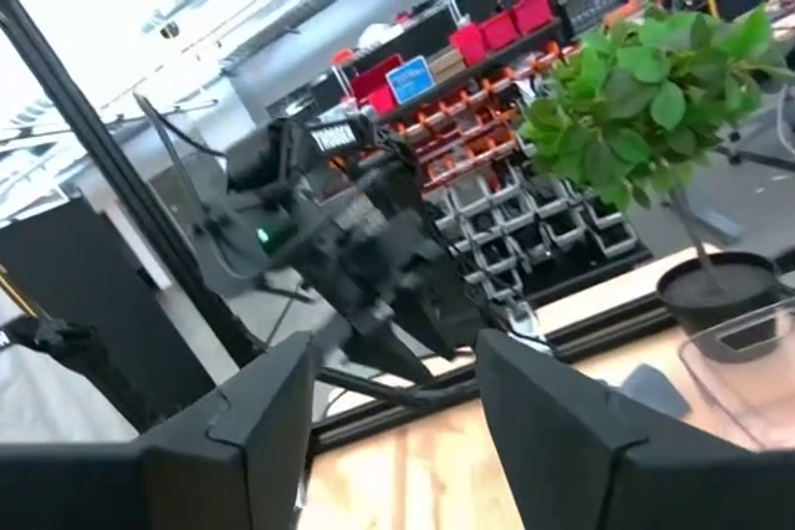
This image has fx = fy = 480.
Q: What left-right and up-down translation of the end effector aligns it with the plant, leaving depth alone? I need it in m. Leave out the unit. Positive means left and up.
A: -0.256, 0.046
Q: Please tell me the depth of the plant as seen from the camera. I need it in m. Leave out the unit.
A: 0.432
